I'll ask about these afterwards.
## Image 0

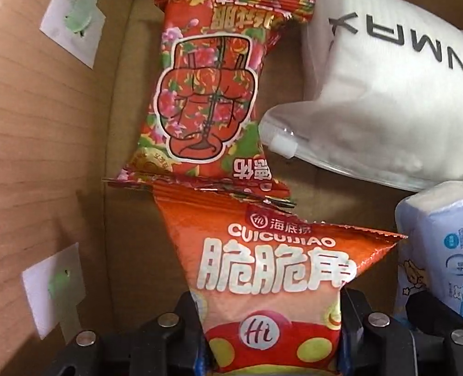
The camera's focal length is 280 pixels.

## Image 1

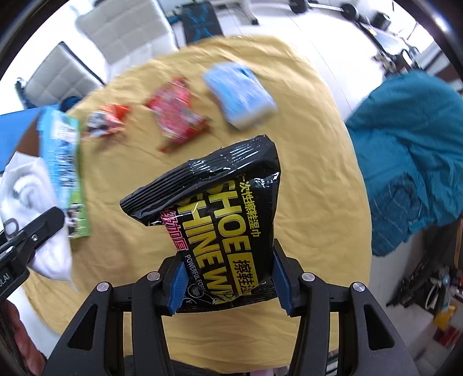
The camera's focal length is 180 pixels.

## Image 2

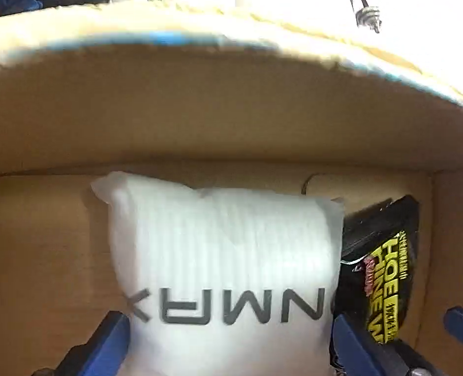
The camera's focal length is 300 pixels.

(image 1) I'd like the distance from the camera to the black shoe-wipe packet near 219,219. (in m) 0.088
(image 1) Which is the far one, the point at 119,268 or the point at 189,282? point at 119,268
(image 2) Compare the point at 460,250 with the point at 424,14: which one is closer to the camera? point at 460,250
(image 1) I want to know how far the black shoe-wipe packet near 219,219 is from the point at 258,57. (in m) 0.311
